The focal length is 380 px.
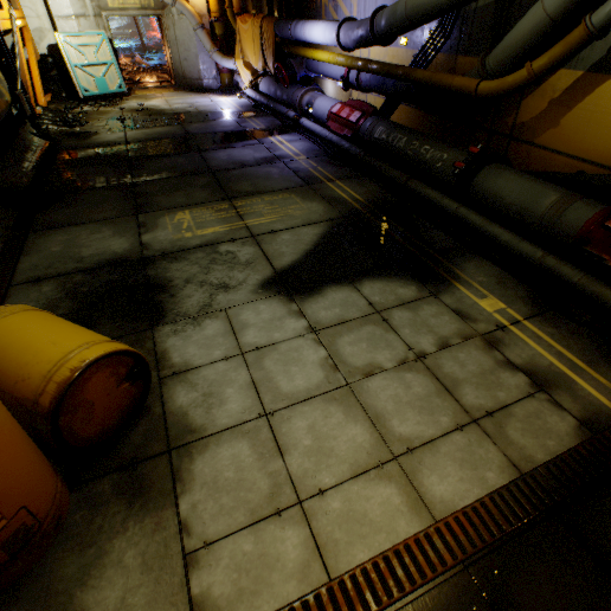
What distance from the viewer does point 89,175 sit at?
7.69 metres

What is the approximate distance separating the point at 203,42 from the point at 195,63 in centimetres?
97

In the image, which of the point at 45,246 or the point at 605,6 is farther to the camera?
the point at 45,246

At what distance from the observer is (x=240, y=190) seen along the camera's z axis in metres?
6.92

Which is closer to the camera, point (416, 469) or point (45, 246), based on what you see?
point (416, 469)

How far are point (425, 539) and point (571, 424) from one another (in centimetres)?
156

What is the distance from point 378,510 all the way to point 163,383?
207cm

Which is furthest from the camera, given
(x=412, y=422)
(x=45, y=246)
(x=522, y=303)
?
(x=45, y=246)

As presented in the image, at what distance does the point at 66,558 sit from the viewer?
2.40 m

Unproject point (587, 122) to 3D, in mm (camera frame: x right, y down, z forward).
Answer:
(3873, -2509, 4922)

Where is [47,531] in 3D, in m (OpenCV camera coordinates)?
(-1.54, 1.35, 2.40)

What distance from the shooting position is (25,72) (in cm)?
1102

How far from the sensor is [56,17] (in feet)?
42.0

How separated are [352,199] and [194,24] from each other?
12.4 meters

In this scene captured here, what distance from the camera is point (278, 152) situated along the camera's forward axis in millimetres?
8678

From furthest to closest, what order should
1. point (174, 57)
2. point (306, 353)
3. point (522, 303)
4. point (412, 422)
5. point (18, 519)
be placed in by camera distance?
point (174, 57)
point (522, 303)
point (306, 353)
point (412, 422)
point (18, 519)

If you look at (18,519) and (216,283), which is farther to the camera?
(216,283)

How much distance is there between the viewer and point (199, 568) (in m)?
2.32

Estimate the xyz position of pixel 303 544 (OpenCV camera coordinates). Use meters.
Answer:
(0.00, 1.47, 2.39)

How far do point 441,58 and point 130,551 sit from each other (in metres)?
8.58

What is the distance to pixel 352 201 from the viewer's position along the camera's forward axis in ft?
21.0

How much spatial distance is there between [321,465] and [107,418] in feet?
5.27

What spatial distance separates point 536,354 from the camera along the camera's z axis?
11.5 ft
